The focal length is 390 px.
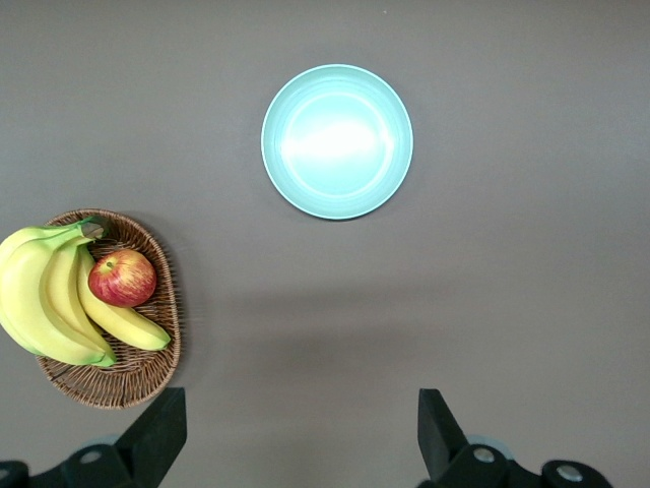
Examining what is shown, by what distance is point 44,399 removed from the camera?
0.580 meters

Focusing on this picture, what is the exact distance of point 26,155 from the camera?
0.534 meters

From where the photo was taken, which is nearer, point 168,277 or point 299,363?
point 168,277

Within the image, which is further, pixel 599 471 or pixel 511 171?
pixel 599 471

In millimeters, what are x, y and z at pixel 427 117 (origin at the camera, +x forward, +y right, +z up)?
(526, 133, 176)

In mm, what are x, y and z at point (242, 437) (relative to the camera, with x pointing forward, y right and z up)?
(584, -128, -282)

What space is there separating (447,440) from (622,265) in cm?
57.8

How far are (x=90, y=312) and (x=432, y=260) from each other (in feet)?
1.501

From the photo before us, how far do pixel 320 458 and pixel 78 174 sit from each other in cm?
53.4

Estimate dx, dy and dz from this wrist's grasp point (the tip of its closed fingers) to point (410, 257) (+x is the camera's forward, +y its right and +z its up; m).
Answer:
(0.385, 0.126, 0.049)

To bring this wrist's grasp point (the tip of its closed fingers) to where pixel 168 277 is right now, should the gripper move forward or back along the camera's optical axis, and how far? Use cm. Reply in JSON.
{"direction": "forward", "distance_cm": 35.4}

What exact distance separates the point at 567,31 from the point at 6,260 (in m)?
0.741

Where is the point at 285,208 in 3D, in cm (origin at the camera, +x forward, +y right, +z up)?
(54.2, -5.8, 5.4)

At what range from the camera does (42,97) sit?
524 mm

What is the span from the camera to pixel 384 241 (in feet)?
1.795

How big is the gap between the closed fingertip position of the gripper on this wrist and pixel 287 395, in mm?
441

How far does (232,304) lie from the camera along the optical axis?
1.833 ft

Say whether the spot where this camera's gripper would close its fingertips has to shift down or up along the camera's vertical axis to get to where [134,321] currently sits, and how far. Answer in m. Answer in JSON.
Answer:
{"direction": "down", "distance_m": 0.034}

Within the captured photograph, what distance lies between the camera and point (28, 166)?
1.757 feet

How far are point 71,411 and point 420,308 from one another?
0.539 m

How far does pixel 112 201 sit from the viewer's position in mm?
541

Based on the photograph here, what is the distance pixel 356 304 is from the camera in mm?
558

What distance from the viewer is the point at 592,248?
0.547 meters

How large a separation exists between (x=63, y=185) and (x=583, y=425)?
32.43 inches
